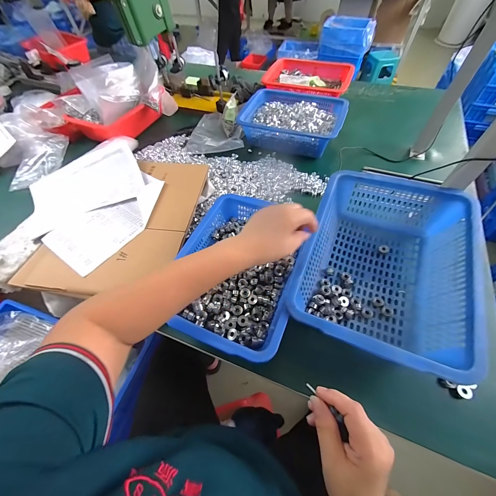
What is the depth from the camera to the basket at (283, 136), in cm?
78.3
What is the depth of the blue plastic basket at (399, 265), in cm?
45.4
